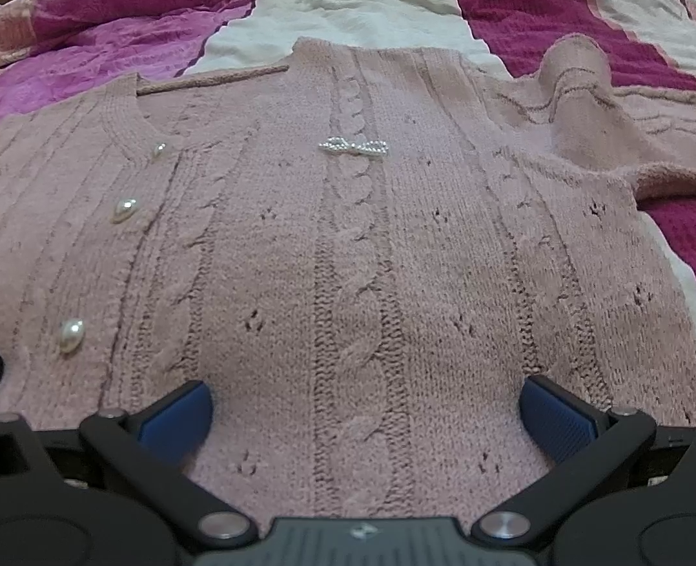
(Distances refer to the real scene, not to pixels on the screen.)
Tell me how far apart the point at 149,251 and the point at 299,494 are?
0.381 ft

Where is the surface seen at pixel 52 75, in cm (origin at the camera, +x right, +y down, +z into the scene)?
(-34.0, -23.3, 43.5)

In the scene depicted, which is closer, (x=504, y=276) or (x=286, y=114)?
(x=504, y=276)

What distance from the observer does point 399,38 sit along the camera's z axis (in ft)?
1.299

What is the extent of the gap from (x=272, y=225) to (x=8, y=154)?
0.259m

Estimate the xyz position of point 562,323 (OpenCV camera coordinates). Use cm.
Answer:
(7.0, 1.3, 14.5)

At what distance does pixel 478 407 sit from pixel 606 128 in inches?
7.36

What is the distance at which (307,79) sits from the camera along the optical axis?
324mm

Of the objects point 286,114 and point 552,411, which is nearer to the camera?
point 552,411

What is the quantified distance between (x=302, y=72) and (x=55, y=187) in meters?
0.194

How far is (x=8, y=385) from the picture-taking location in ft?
0.450

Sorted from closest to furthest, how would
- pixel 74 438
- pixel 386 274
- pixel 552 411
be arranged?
pixel 74 438, pixel 552 411, pixel 386 274

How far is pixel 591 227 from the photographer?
17.3cm

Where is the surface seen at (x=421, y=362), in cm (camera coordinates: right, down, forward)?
(2.2, 2.4, 14.1)

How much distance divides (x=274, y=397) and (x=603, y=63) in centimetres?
28.5

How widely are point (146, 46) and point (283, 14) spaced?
175mm

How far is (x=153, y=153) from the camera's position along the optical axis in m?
0.251

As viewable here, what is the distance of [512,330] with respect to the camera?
14.6 cm

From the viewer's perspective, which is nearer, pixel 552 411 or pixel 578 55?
pixel 552 411

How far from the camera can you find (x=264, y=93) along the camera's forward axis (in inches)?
12.43

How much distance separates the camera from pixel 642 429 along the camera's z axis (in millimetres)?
74

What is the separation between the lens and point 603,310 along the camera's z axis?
0.145 metres

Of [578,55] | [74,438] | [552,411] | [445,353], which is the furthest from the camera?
[578,55]
